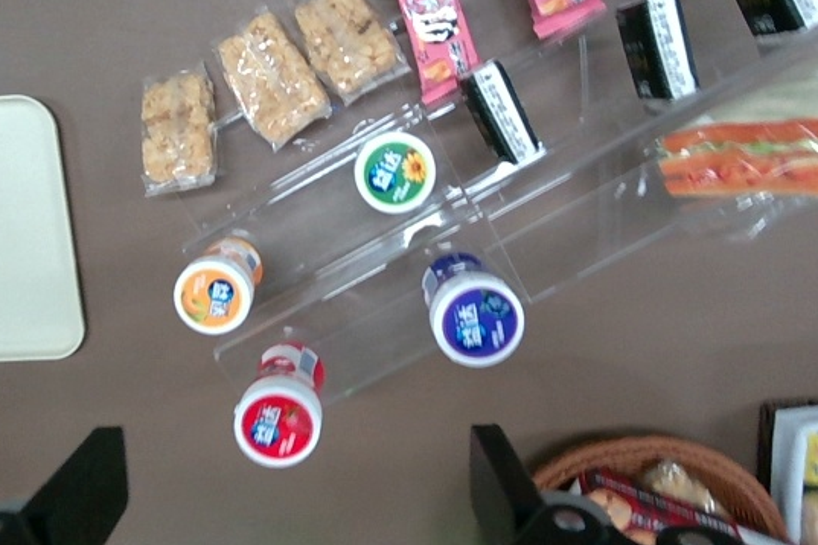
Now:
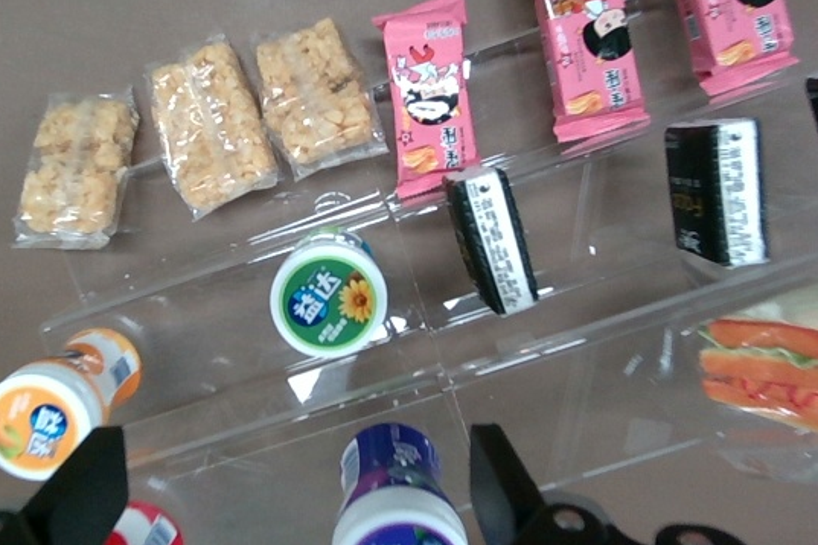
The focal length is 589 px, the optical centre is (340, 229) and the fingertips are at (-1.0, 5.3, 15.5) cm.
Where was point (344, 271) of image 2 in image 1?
[402, 148]
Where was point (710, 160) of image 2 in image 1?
[646, 24]
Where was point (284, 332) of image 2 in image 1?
[369, 199]
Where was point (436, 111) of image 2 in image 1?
[442, 32]
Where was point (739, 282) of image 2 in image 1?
[681, 108]
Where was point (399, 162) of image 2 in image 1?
[421, 75]
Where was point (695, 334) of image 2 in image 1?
[653, 150]
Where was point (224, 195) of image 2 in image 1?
[294, 128]
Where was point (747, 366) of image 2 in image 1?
[689, 162]
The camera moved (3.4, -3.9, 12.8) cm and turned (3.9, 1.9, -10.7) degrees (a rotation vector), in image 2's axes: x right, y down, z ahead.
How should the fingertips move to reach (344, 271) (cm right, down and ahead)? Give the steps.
In image 1: (402, 148)
Lens distortion: small
With the camera's turn undone = (402, 148) rotated by (-3.9, -1.9, 10.7) degrees = (392, 199)
Shift in y = 199 − 271 = -72 px
Pixels from centre = 199 − 229 = -30 px
Depth = (focal length × move down − pixels from centre × move ahead) ÷ shift = (589 × (-3.9) − (-30) × 12.8) ÷ (-72) = (-2297.1 − (-384)) ÷ (-72) = -1913.1 ÷ (-72) = 26.6 cm
Right of the camera = (x − centre x) × depth ÷ focal length = (344 − 340) × 26.6 ÷ 589 = 0.2 cm
Down from the camera = (y − centre y) × depth ÷ focal length = (271 − 229) × 26.6 ÷ 589 = 1.9 cm
From the fingertips = (right, down, depth) − fingertips = (0.2, 1.9, 26.6) − (-1.0, 5.3, 15.5) = (1.2, -3.4, 11.1) cm
Between the fingers? no
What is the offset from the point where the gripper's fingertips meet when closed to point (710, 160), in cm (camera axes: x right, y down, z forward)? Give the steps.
In image 1: (646, 24)
Lens distortion: small
With the camera's turn undone = (646, 24) rotated by (-3.9, -1.9, 10.7) degrees = (644, 127)
Shift in x = 644 − 710 = -66 px
Pixels from centre = 644 − 340 = 304 px
Depth = (focal length × move right − pixels from centre × move ahead) ÷ shift = (589 × 3.4 − 304 × 12.8) ÷ (-66) = (2002.6 − 3891.2) ÷ (-66) = -1888.6 ÷ (-66) = 28.6 cm
Right of the camera ≈ 18.2 cm
Down from the camera ≈ -3.4 cm
From the fingertips = (right, down, depth) − fingertips = (18.2, -3.4, 28.6) − (-1.0, 5.3, 15.5) = (19.2, -8.7, 13.1) cm
Between the fingers? no
